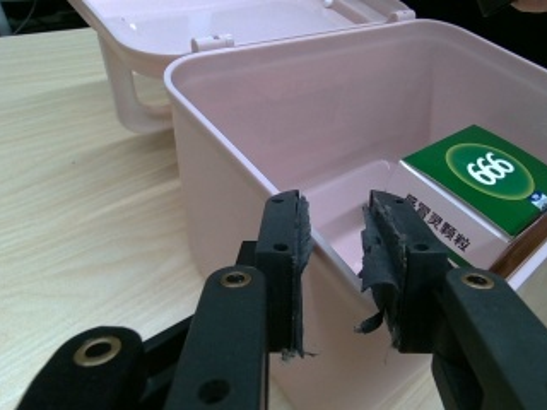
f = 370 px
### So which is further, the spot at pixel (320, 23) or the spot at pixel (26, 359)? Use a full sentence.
Out of the spot at pixel (320, 23) and the spot at pixel (26, 359), the one further from the camera is the spot at pixel (320, 23).

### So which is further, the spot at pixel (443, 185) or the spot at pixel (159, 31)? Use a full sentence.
Out of the spot at pixel (443, 185) and the spot at pixel (159, 31), the one further from the camera is the spot at pixel (159, 31).

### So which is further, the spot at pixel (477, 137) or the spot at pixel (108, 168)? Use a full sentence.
Out of the spot at pixel (477, 137) and the spot at pixel (108, 168), the one further from the camera is the spot at pixel (108, 168).

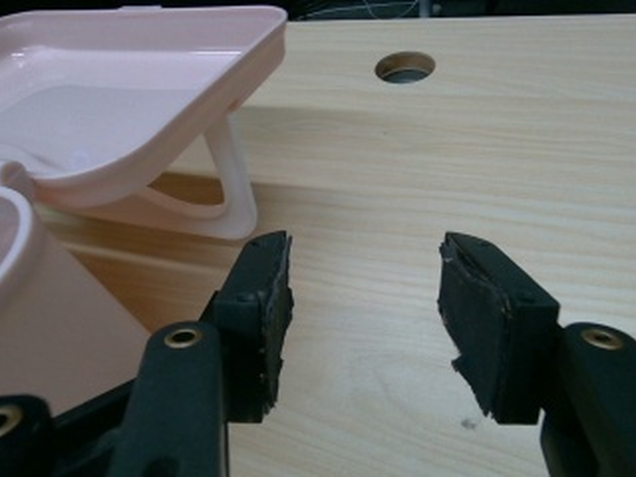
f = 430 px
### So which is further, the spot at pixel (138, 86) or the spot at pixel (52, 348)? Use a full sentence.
Out of the spot at pixel (138, 86) and the spot at pixel (52, 348), the one further from the camera is the spot at pixel (138, 86).

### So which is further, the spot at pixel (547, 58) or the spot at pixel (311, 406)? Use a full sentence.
Out of the spot at pixel (547, 58) and the spot at pixel (311, 406), the one further from the camera is the spot at pixel (547, 58).

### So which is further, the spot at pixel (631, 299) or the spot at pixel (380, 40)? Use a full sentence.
Out of the spot at pixel (631, 299) and the spot at pixel (380, 40), the one further from the camera is the spot at pixel (380, 40).

